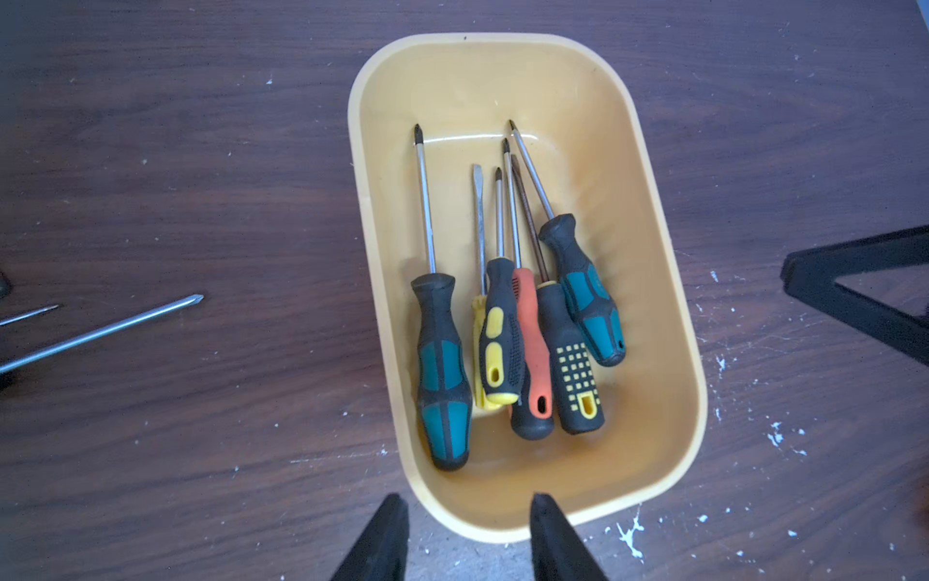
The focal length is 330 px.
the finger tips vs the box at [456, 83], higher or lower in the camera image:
lower
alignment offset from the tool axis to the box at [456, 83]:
5mm left / 116mm up
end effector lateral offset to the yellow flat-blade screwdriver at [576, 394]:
68mm right
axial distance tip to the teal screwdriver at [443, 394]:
81mm
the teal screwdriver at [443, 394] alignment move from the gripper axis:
12mm left / 32mm down
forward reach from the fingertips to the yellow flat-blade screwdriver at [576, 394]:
95mm
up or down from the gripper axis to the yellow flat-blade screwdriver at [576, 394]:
down
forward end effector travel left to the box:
187mm
